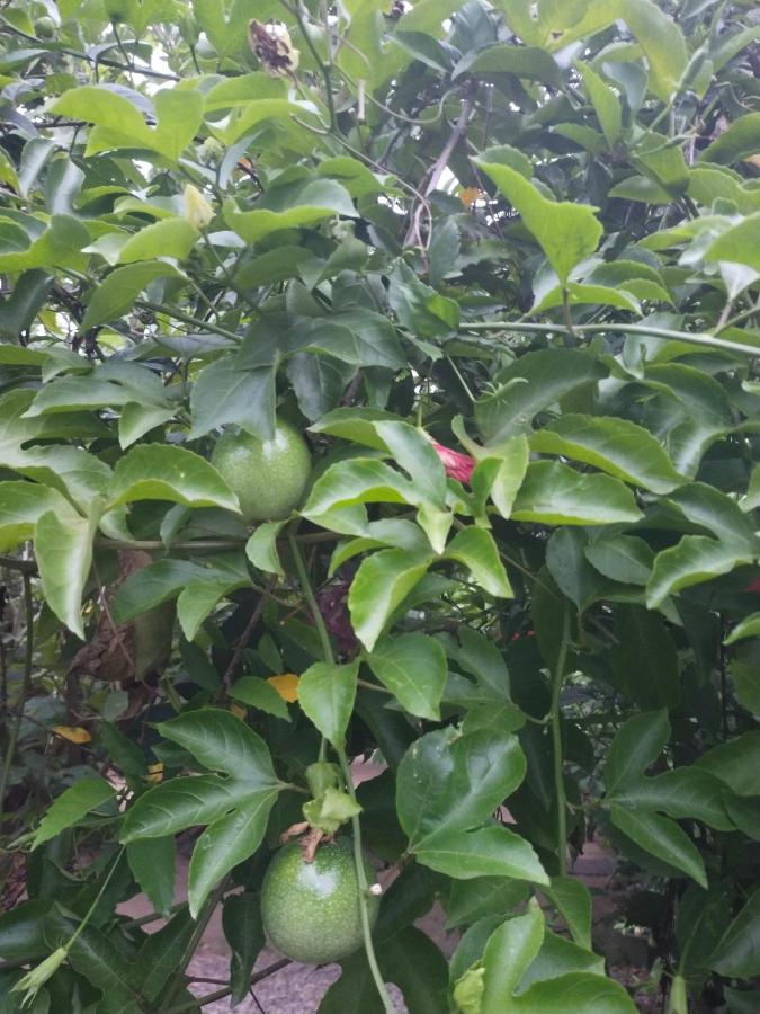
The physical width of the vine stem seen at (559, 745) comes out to 0.2 in.
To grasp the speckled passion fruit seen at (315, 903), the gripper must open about 2.6 in.
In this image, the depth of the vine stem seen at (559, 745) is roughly 29.4 in.
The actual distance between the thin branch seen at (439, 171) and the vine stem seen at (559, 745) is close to 16.7 in.
